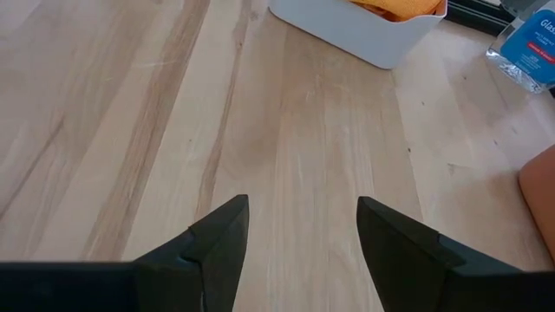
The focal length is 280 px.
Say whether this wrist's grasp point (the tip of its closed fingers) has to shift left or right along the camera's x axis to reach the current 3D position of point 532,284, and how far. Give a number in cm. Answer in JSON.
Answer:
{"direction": "right", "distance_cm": 2.7}

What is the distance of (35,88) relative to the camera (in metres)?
0.213

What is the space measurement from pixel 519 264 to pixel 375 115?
0.622 ft

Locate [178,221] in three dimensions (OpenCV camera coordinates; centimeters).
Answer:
(-6.9, 4.4, 19.3)

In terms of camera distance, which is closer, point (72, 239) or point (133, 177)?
point (72, 239)

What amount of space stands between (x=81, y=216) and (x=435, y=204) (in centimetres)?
28.7

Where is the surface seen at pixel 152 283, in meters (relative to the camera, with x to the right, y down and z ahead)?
(-0.018, 0.018, 0.039)

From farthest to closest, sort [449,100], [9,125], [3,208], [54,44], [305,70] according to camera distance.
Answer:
[449,100], [305,70], [54,44], [9,125], [3,208]

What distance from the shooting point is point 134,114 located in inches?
8.85

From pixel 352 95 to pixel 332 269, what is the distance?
18.7 cm

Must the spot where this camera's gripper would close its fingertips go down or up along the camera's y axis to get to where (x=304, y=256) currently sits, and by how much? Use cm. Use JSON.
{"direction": "down", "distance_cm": 5.3}

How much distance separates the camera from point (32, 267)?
0.114 feet

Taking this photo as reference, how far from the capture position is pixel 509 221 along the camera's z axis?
279mm

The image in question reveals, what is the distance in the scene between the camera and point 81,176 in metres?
0.190

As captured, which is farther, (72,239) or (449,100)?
(449,100)

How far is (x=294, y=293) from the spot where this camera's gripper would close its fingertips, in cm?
10.9

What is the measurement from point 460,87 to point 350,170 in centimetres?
24.4

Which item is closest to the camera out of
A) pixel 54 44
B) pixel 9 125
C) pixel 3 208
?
pixel 3 208

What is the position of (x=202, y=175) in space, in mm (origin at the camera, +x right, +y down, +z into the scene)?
(-58, 14, 214)

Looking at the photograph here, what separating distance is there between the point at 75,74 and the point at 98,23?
0.223 feet

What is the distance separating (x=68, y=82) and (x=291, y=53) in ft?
0.699

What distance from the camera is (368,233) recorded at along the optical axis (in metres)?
0.096

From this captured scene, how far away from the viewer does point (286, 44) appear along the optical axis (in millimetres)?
323

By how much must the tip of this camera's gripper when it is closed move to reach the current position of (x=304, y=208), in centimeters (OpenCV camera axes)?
(1.0, 2.2, 11.5)

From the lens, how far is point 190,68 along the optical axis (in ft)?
0.873

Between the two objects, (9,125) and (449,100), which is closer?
(9,125)

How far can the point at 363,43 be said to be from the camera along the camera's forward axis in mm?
334
